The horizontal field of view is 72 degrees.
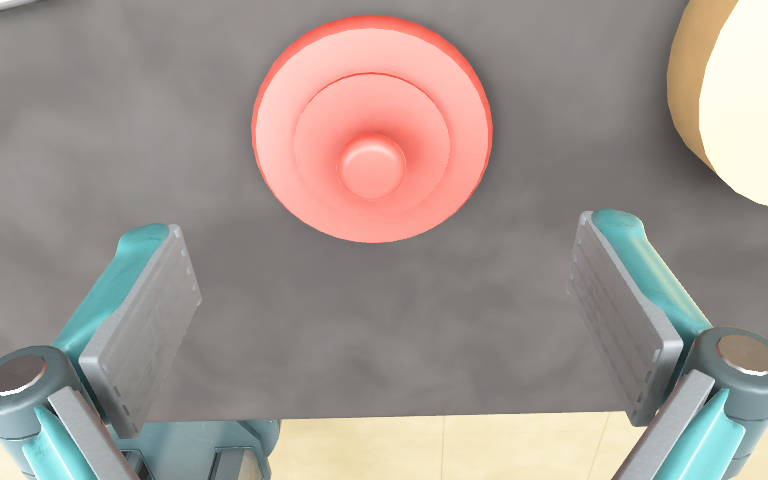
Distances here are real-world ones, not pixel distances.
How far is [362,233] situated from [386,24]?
0.075m

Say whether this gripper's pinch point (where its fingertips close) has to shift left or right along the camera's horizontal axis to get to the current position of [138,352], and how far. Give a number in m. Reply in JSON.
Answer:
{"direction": "left", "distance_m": 0.049}

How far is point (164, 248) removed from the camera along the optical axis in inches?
4.79

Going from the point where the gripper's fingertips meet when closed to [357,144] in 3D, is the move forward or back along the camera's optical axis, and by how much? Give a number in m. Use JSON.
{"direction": "forward", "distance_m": 0.025}

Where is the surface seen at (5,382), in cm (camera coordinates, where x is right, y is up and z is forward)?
(-6.3, -2.4, 8.9)

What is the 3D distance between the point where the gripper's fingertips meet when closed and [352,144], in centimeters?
4.3

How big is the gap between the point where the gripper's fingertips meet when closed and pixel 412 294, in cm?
9.5

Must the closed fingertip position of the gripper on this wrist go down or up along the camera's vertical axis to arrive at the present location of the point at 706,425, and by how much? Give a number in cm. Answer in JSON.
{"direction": "down", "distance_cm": 2.4}

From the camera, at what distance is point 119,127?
0.604 ft

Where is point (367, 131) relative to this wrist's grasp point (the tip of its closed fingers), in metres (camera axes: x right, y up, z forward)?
(-0.005, 0.039, 0.038)

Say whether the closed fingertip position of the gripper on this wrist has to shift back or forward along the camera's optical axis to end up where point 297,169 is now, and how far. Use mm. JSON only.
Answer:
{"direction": "forward", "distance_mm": 48}

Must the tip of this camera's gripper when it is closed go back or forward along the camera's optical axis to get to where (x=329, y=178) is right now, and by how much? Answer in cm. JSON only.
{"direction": "forward", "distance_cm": 4.8}

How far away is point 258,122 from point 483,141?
0.245 ft

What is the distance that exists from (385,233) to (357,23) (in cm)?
7.5

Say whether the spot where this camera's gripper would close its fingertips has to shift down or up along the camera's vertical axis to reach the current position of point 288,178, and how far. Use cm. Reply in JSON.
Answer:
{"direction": "up", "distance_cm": 2.5}

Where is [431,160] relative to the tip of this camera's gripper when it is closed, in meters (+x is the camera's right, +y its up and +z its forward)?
(0.017, 0.031, 0.044)

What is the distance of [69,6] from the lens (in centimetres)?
16.2

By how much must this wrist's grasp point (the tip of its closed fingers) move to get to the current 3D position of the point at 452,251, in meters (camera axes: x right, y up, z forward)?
(0.028, -0.001, 0.079)

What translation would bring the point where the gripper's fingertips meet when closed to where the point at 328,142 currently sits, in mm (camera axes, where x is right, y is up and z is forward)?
(-18, 36, 40)

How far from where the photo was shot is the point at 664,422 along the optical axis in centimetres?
8.0
